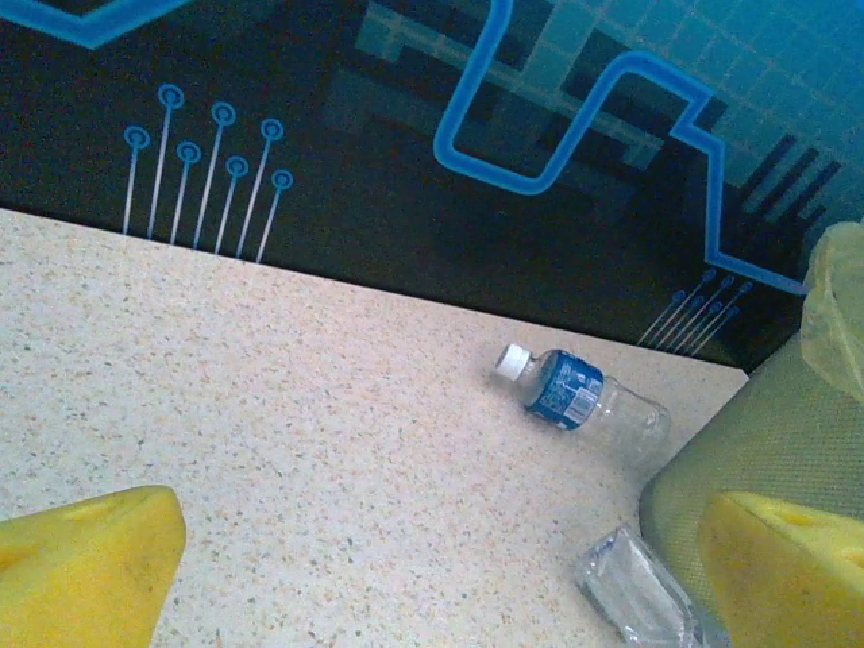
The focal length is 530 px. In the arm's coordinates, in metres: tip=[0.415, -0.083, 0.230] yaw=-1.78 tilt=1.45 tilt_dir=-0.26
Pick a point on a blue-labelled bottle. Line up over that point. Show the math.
Blue-labelled bottle: pixel (581, 398)
Spot straight below the gripper: below the picture
Error right in the picture ~ 0.209 m
Error up in the picture ~ 0.285 m
Picture right, in the arm's axes = (cos(yaw), sin(yaw)) = (cos(-1.78), sin(-1.78)) = (-0.208, -0.978)
Picture up, in the arm's axes = (-sin(yaw), cos(yaw)) = (0.978, -0.208)
Move = error right * picture right + error up * picture up = 0.209 * (-0.208, -0.978) + 0.285 * (0.978, -0.208) = (0.235, -0.264) m
New position = tip + move = (0.415, -0.083) + (0.235, -0.264) = (0.650, -0.347) m
Length of the move = sqrt(0.235**2 + (-0.264)**2) = 0.353 m
Lined up already (within 0.02 m)? 0.353 >= 0.02, so no
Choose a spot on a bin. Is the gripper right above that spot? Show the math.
Bin: pixel (797, 434)
Spot straight below the gripper: below the picture
Error right in the picture ~ 0.276 m
Error up in the picture ~ 0.181 m
Picture right, in the arm's axes = (cos(yaw), sin(yaw)) = (cos(-1.78), sin(-1.78)) = (-0.208, -0.978)
Picture up, in the arm's axes = (-sin(yaw), cos(yaw)) = (0.978, -0.208)
Move = error right * picture right + error up * picture up = 0.276 * (-0.208, -0.978) + 0.181 * (0.978, -0.208) = (0.120, -0.308) m
New position = tip + move = (0.415, -0.083) + (0.120, -0.308) = (0.535, -0.391) m
Length of the move = sqrt(0.120**2 + (-0.308)**2) = 0.331 m
Lined up (within 0.02 m)? 0.331 >= 0.02, so no
